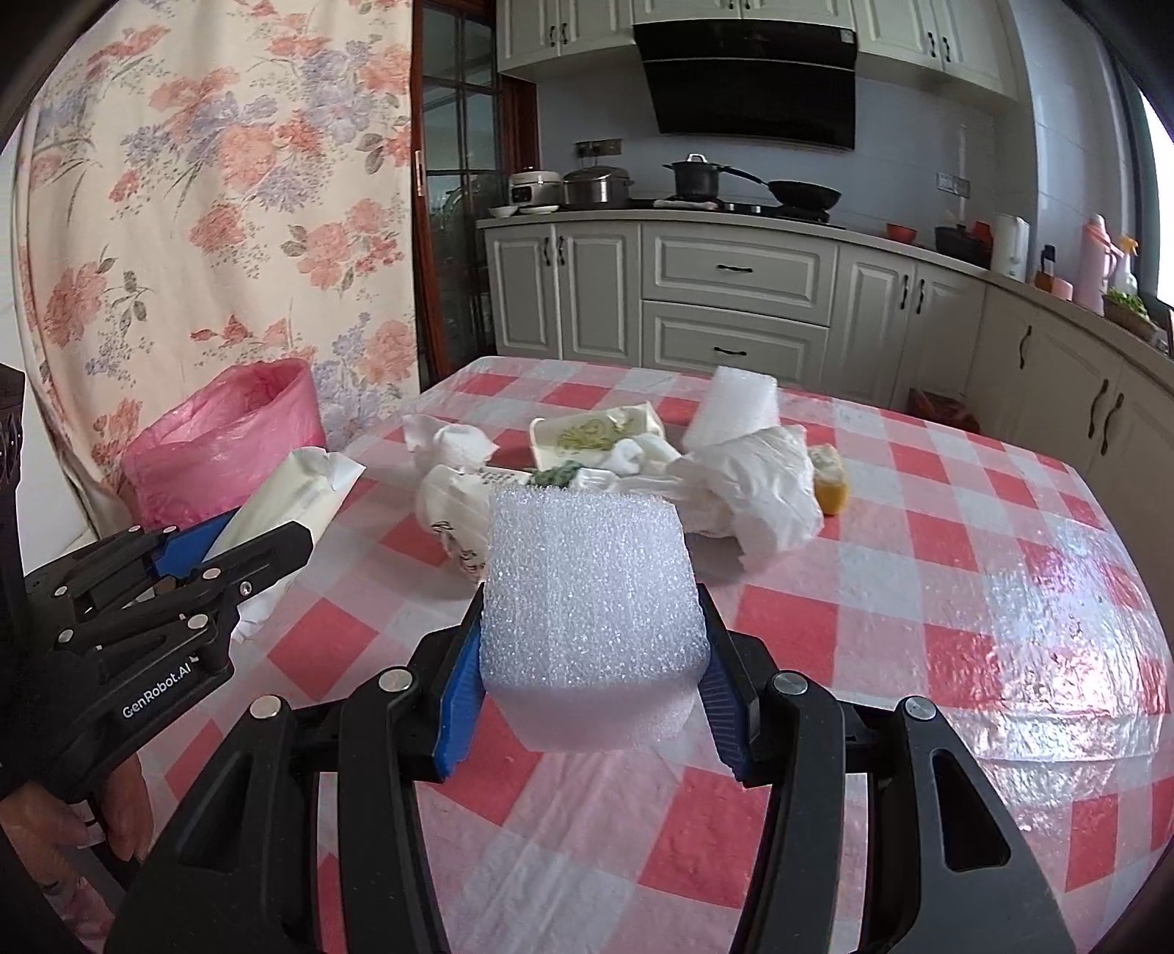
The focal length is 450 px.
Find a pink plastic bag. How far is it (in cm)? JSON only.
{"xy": [213, 448], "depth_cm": 26.5}
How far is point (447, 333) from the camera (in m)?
2.070
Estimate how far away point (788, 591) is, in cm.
23.3
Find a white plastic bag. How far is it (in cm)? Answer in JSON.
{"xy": [307, 488], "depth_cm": 15.8}
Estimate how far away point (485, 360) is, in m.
0.573
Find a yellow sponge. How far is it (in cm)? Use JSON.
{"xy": [829, 465], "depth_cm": 27.9}
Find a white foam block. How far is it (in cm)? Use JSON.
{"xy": [593, 624], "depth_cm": 9.6}
